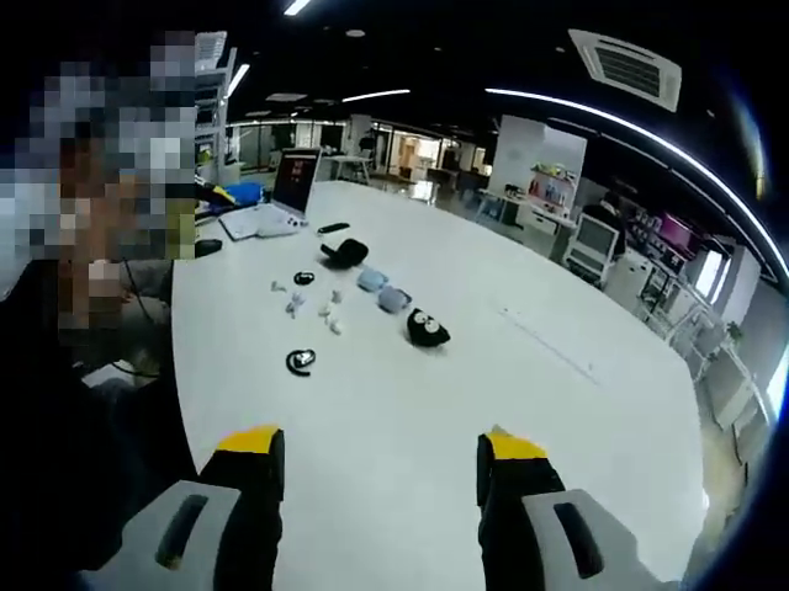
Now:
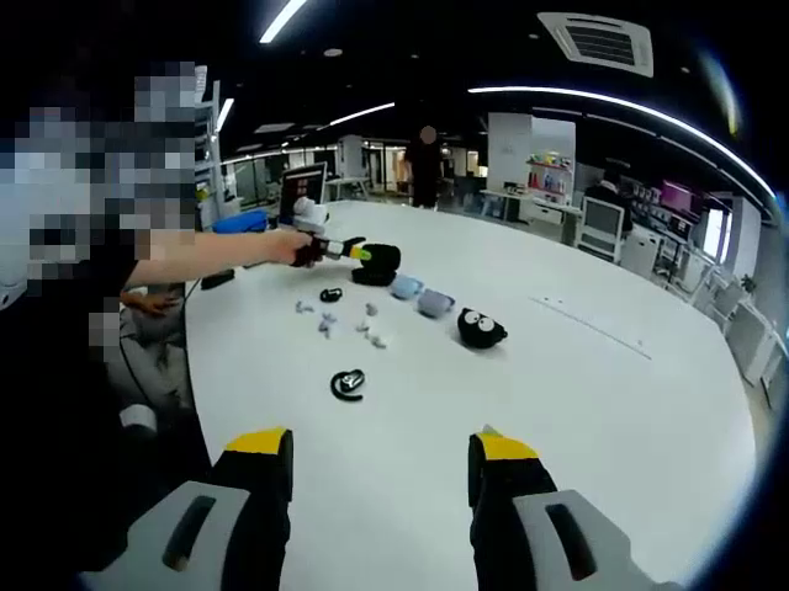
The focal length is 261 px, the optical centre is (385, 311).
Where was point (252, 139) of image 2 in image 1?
[261, 106]
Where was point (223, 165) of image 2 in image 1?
[230, 128]
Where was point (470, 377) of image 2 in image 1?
[408, 371]
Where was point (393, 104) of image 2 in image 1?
[409, 90]
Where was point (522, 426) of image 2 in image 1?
[443, 423]
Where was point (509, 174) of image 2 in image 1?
[513, 177]
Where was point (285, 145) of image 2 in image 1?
[294, 115]
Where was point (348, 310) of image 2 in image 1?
[315, 295]
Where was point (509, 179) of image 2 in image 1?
[512, 182]
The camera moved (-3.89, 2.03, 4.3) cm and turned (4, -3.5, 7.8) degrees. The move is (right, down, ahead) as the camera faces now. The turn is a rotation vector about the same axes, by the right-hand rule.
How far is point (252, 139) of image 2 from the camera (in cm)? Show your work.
Same point in image 1: (261, 106)
Lens distortion: too large to triangulate
Depth ≈ 444.2 cm
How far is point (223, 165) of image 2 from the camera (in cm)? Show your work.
Same point in image 1: (230, 128)
Lens distortion: too large to triangulate
Depth ≈ 448.9 cm
